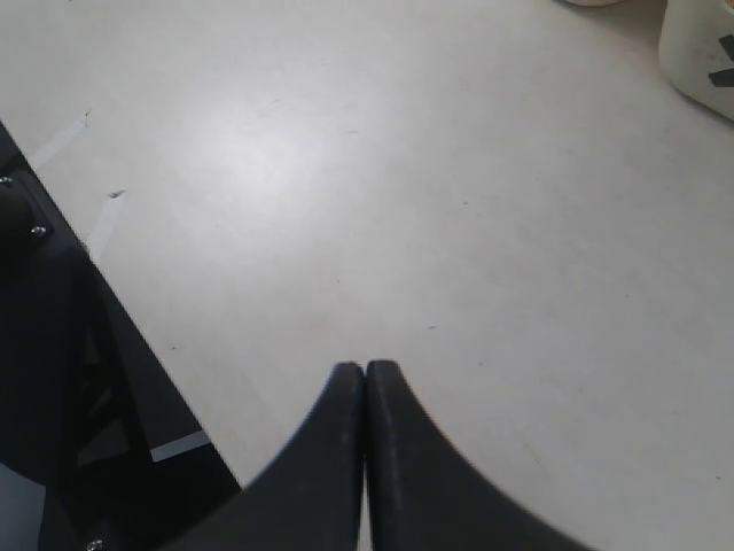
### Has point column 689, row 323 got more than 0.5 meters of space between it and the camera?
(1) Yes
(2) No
2

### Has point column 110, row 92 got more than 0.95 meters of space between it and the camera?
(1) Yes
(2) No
2

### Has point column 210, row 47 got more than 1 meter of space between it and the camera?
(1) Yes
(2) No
2

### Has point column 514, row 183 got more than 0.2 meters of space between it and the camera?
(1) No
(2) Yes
2

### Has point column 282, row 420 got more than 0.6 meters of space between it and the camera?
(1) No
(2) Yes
1

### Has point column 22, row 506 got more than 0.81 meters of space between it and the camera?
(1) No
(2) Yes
1

